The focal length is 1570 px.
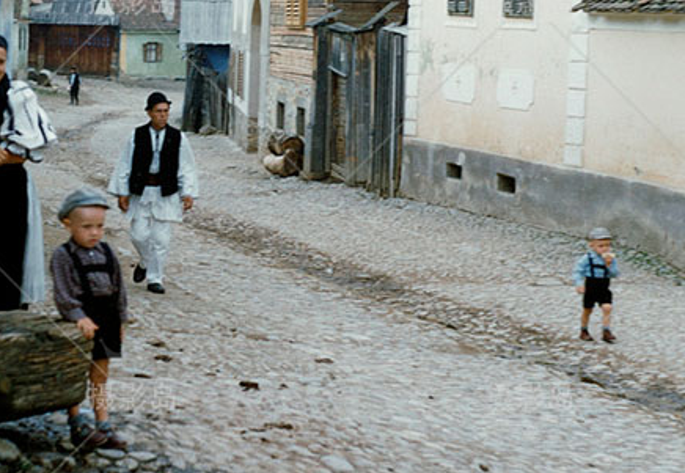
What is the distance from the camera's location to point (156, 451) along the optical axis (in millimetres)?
6342

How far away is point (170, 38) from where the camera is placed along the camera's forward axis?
71554 mm

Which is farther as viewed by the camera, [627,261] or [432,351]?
[627,261]

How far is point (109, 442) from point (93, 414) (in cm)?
35

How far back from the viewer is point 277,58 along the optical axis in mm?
28975

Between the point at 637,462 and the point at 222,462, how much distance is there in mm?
2184

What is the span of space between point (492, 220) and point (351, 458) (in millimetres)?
11928

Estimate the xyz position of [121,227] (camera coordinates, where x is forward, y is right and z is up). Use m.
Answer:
(17.31, -2.45, 0.10)

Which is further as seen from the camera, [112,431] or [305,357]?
[305,357]

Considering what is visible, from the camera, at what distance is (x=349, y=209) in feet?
65.6

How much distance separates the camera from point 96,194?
6.26 metres

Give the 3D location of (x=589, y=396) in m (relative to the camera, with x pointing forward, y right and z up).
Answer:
(9.09, 1.41, -0.91)

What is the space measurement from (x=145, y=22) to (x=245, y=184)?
159 ft

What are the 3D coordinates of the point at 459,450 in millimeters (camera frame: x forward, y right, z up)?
(7242, 532, -973)

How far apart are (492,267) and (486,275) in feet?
1.67

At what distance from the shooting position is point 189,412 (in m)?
7.09

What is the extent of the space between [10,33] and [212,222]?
650cm

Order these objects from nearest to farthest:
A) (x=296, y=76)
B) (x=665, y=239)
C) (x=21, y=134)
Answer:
(x=21, y=134), (x=665, y=239), (x=296, y=76)

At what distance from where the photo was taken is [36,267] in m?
7.35

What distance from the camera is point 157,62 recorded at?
236 feet

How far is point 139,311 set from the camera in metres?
10.4

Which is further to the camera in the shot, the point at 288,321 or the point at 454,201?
the point at 454,201

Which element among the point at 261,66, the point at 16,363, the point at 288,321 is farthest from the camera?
the point at 261,66
